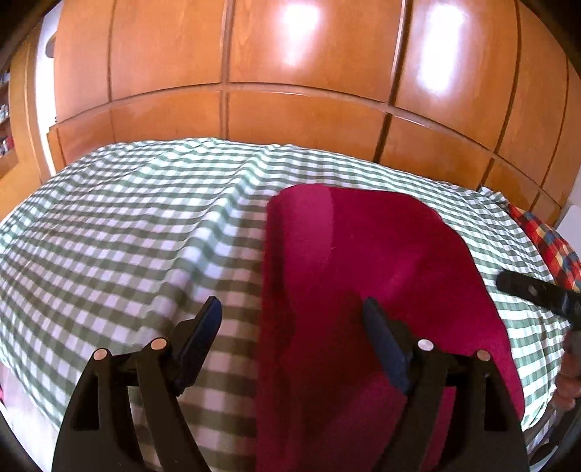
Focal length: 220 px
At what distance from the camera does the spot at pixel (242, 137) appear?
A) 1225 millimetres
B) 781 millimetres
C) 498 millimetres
C
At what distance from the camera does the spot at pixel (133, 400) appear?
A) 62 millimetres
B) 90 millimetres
B
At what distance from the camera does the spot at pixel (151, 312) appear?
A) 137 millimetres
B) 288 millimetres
A
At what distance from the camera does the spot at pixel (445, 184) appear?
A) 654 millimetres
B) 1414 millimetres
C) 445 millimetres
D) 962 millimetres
C
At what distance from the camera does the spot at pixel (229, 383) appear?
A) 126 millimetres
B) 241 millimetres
A
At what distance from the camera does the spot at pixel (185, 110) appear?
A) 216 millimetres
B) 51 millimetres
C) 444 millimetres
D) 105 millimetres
C
